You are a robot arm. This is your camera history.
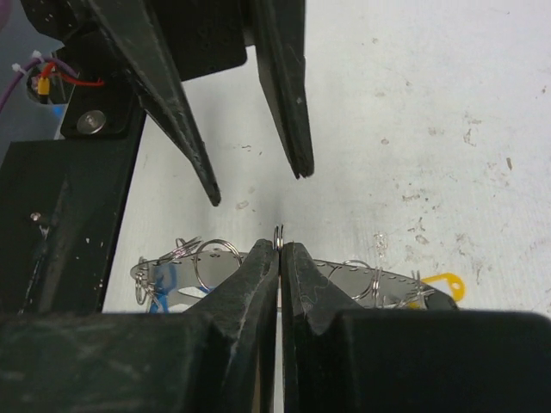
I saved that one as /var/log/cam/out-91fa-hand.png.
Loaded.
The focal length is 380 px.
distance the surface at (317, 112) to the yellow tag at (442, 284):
197 mm
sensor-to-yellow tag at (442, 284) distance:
282 mm
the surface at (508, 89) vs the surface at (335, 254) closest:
the surface at (335, 254)
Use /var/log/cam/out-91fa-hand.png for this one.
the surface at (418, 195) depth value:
318 mm
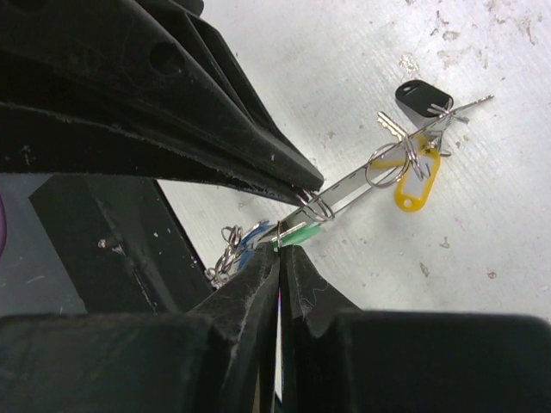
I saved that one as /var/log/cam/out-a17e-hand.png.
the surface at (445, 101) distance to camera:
255 mm
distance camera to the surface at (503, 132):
248 mm
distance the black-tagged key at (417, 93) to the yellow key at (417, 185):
66 mm
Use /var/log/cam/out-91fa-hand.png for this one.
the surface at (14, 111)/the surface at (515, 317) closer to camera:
the surface at (515, 317)
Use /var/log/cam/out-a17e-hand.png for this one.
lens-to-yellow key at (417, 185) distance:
267 mm
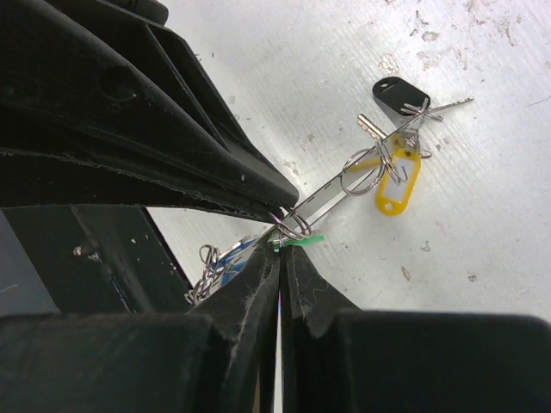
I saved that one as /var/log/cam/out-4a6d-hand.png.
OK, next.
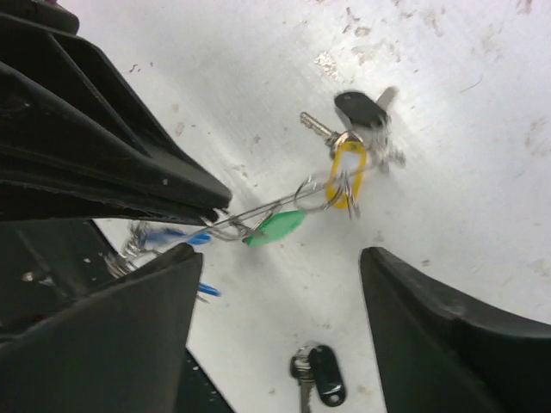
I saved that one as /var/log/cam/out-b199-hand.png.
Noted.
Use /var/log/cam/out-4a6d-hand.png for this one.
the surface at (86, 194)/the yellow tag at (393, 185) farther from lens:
the yellow tag at (393, 185)
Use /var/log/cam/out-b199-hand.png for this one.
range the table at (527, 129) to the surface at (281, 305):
214 mm
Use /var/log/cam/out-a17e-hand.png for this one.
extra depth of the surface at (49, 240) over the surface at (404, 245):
108 mm
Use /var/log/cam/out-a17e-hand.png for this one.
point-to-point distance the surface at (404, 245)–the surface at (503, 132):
103 mm
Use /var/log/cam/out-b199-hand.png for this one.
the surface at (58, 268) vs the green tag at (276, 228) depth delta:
44 mm
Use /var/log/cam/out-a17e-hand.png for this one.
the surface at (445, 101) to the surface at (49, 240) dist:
384 mm
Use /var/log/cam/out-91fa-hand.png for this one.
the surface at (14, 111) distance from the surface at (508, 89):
519 mm
